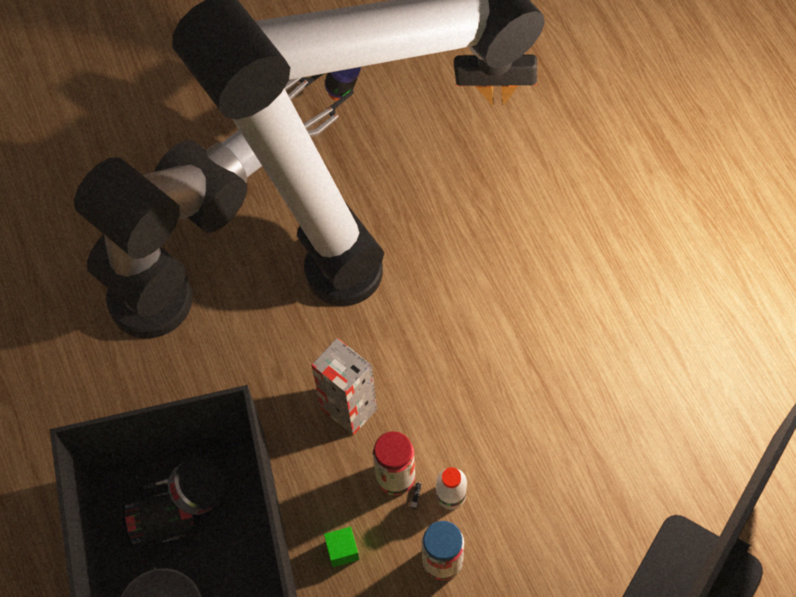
(1) How wide should I open the fingers to get around the jar at x=394, y=462? Report lengths in feet. Digits only.
Solution: 0.2
(2) Depth of the jar at x=394, y=462 from the viewer? Report lengths in feet. Digits only.
Solution: 6.6
(3) What's the distance from my viewpoint to the box at x=345, y=385? Report lengths in feet. Digits only.
Solution: 6.6
